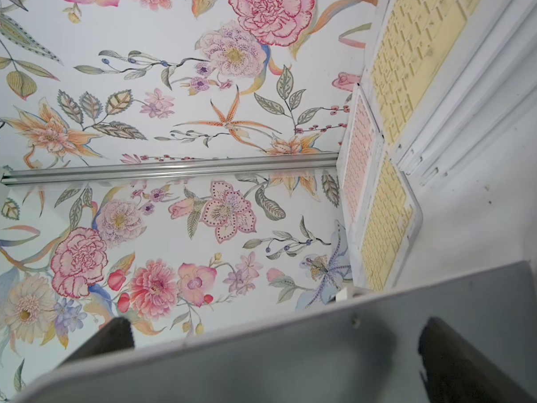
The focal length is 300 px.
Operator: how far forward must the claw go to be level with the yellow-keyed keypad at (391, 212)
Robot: 0.268 m
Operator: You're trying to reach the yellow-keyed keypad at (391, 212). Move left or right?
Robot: right
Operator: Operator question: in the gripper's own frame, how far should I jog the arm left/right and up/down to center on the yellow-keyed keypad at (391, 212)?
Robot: 0.153 m right and 0.138 m down
